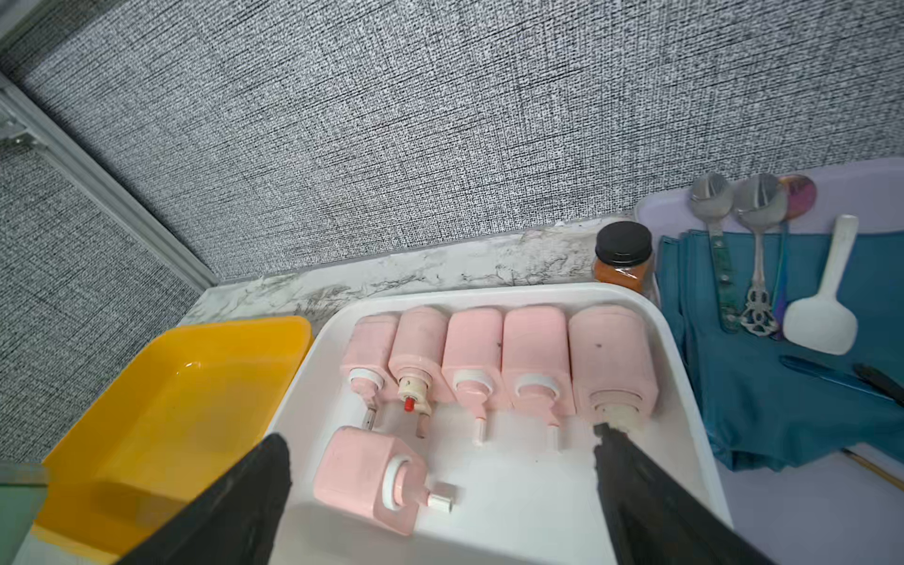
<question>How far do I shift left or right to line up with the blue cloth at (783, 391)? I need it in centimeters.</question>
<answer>right 25.2</answer>
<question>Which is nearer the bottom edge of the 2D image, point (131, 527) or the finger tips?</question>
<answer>point (131, 527)</answer>
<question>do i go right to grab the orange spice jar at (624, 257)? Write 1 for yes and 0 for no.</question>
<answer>1</answer>
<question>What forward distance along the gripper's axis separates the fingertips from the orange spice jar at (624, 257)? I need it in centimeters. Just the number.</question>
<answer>18.5</answer>
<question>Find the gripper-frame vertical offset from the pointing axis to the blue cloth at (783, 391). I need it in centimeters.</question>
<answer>down 8.9</answer>
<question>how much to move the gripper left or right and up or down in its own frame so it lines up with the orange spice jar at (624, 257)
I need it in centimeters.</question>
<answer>right 15.4 and down 2.0</answer>
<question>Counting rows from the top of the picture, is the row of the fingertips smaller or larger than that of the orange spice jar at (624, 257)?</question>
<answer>larger</answer>
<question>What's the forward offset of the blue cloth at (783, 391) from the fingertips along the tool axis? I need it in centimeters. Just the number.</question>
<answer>11.3</answer>
